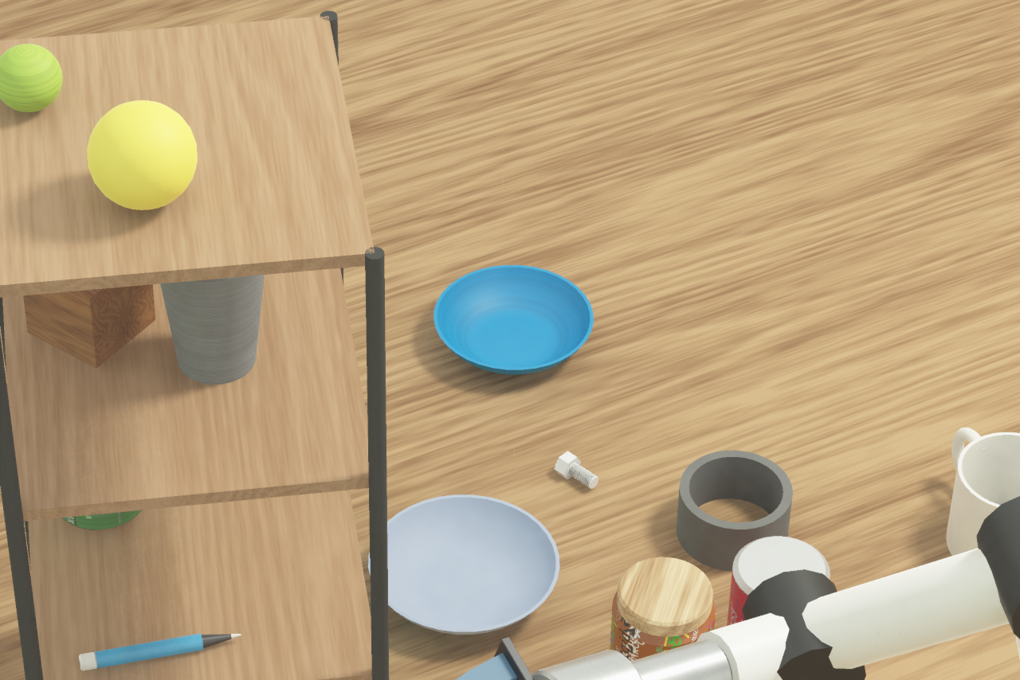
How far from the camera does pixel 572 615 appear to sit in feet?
7.799

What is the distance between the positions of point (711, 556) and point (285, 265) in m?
0.708

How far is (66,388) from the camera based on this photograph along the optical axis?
199.5 cm

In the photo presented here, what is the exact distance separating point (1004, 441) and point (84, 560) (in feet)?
2.513

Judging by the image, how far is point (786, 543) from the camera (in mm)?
2287

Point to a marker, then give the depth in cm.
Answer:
(151, 650), 206.0 cm

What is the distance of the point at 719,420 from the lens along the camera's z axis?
2.550 m

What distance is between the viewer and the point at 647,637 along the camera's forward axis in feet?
7.200

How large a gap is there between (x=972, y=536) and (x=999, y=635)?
0.274ft

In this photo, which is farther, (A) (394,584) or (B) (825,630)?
(A) (394,584)

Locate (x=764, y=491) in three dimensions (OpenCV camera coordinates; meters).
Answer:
(0.209, 0.124, 2.458)

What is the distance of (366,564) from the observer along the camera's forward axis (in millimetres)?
2415

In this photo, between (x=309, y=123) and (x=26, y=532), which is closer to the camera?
(x=309, y=123)

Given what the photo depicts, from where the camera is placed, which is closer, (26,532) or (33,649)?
(33,649)

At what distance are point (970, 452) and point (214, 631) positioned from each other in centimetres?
67.5

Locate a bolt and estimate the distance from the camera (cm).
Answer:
(574, 470), 248.2 cm

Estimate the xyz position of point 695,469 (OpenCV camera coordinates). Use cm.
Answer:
(15.0, 10.5, 243.5)

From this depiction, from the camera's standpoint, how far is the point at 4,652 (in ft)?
7.662

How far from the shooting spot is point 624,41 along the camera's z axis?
9.705 ft
